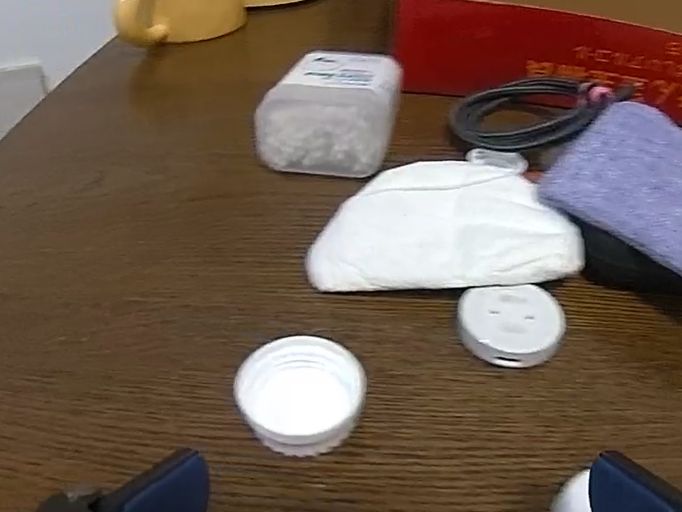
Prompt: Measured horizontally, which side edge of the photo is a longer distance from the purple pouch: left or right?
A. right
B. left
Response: B

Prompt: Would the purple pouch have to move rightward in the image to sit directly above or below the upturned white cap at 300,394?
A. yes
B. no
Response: B

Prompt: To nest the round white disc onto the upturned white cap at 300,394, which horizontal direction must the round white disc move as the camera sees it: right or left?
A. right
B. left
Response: B

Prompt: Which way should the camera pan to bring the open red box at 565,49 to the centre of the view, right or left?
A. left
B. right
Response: B

